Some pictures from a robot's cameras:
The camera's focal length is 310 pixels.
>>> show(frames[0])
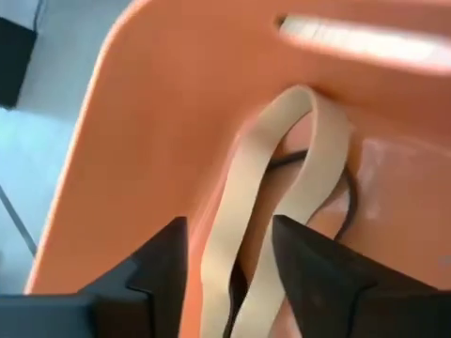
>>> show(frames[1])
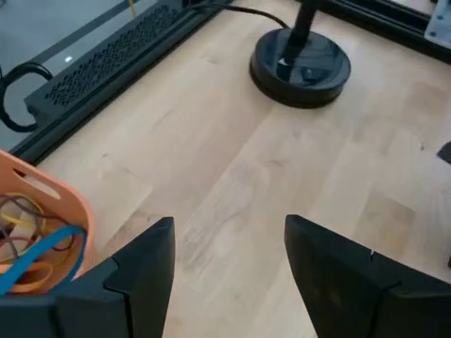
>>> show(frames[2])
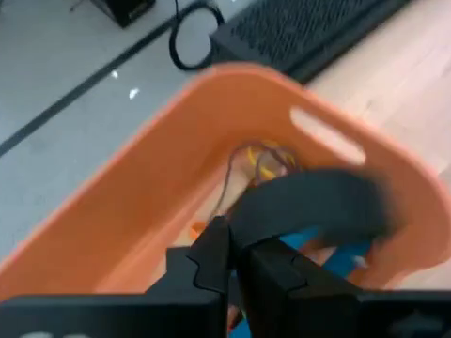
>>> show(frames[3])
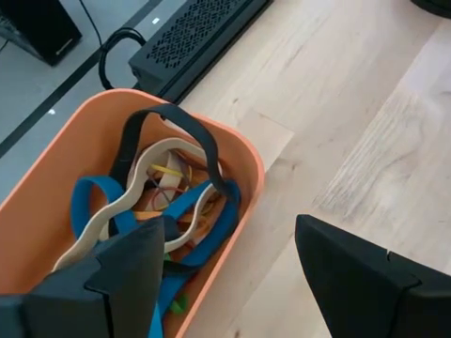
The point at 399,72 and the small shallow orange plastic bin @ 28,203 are 33 centimeters apart.
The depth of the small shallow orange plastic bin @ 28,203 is 21 centimeters.
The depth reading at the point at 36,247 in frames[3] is 22 centimeters.
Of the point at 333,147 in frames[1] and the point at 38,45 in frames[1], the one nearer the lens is the point at 333,147 in frames[1].
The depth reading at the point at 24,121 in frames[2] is 138 centimeters.
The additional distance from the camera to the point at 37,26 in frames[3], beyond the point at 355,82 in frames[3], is 105 centimeters.
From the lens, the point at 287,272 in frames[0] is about 9 centimeters away.
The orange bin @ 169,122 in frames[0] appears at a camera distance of 13 centimeters.
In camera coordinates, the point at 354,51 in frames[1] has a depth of 47 centimeters.
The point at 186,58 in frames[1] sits 41 centimeters from the camera.
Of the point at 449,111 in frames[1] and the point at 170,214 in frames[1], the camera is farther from the point at 449,111 in frames[1].
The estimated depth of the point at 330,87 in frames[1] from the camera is 38 centimeters.
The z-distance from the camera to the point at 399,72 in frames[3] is 29 centimeters.
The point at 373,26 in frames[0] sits 7 centimeters from the camera.
